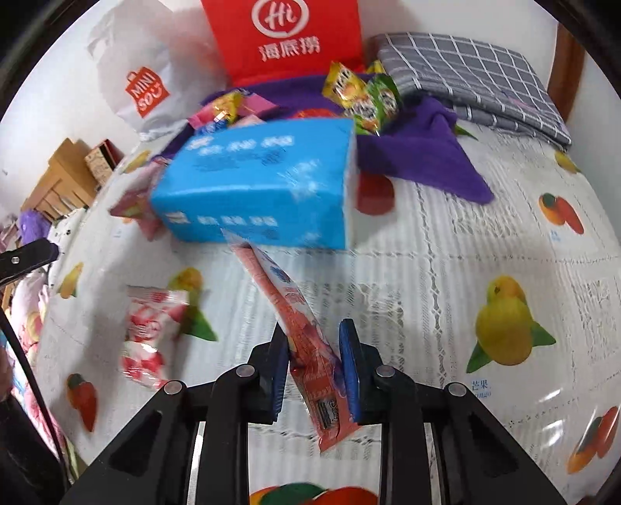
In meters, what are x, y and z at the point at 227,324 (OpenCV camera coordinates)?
(-0.059, 0.040, 0.149)

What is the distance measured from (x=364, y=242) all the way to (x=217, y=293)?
111mm

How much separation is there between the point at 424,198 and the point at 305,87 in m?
0.267

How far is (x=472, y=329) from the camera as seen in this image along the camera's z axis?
12.1cm

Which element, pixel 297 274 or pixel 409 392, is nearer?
pixel 409 392

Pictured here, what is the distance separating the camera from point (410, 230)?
0.539ft

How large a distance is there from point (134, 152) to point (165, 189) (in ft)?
1.286

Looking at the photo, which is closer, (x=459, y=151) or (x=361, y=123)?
(x=459, y=151)

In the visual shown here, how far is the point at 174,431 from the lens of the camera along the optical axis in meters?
0.044

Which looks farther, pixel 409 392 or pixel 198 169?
pixel 198 169

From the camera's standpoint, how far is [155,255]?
0.194 m

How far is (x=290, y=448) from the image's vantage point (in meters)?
0.104

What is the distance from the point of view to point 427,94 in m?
0.211

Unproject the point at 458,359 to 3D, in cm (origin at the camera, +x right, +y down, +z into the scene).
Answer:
(8.4, 5.6, 11.4)

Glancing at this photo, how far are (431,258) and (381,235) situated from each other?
39 millimetres

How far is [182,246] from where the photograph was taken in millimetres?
191

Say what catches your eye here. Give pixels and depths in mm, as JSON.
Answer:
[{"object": "long red snack packet", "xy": [299, 311], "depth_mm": 107}, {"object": "blue tissue pack", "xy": [256, 183], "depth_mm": 129}]

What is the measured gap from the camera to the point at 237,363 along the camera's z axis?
0.134m
